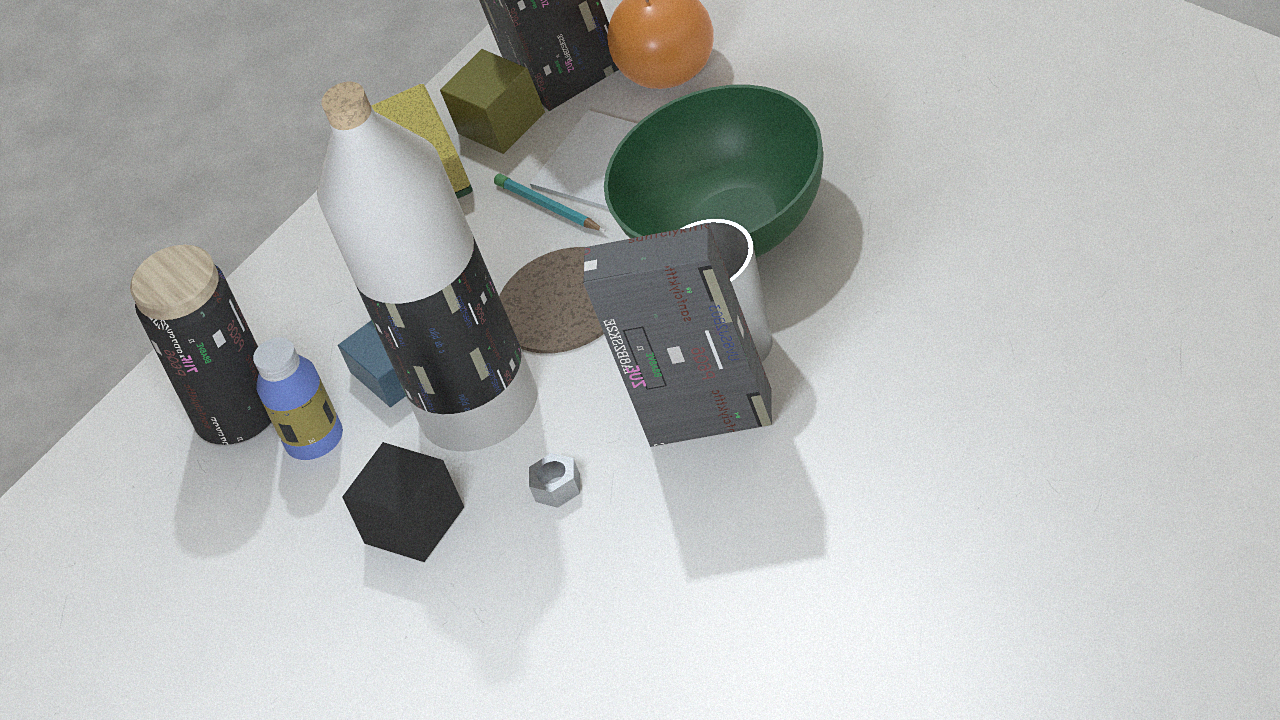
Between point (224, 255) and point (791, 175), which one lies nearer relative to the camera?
point (791, 175)

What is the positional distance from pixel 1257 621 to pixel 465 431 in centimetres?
60.5

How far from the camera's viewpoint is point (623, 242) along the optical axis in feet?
11.18

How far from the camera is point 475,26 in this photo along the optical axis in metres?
4.96

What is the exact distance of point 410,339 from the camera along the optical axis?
3.48 metres

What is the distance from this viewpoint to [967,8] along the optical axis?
3.73m

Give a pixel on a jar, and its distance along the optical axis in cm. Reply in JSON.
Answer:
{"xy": [201, 342], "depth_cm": 354.4}

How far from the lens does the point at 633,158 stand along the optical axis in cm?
364.7

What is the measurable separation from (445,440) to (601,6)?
38.5cm

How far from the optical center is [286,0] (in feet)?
16.63

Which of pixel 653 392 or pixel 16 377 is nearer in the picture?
pixel 653 392

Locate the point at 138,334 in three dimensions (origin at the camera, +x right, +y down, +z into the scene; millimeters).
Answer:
(-476, -24, 4794)

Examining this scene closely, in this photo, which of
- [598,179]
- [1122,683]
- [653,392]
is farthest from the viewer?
[598,179]

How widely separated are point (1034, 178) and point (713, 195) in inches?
9.39

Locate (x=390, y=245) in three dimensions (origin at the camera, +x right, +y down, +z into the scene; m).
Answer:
(-0.169, -0.077, 3.408)

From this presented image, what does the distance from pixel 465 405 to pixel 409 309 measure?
10.3 cm

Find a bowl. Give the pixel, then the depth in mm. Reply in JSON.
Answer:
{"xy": [718, 165], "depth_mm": 3667}

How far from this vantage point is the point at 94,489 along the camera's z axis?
11.920 feet

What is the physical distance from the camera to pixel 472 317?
3.48 m
